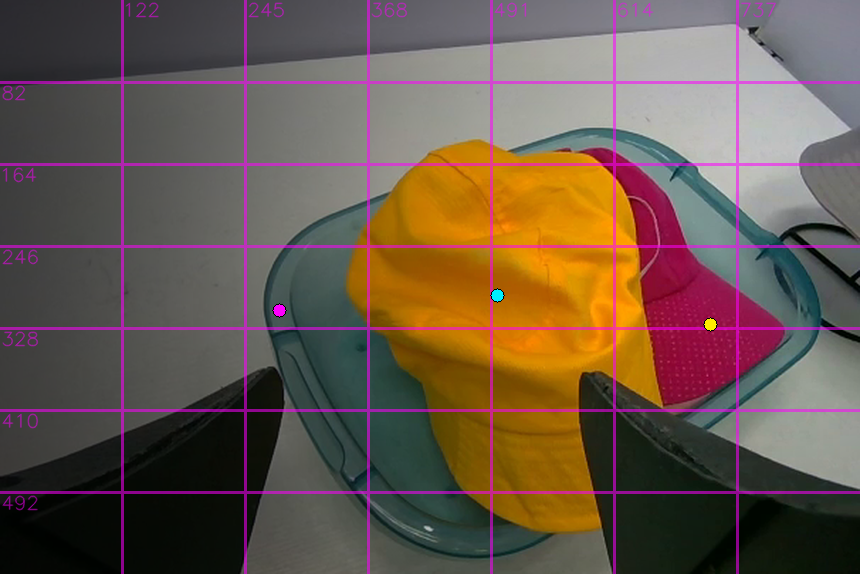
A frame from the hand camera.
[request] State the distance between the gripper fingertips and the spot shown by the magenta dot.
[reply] roughly 21.2 centimetres
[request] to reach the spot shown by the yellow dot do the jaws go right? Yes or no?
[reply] Yes
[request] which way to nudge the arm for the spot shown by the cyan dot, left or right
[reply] The spot shown by the cyan dot? right.
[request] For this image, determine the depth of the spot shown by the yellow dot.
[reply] About 36.1 centimetres from the camera.
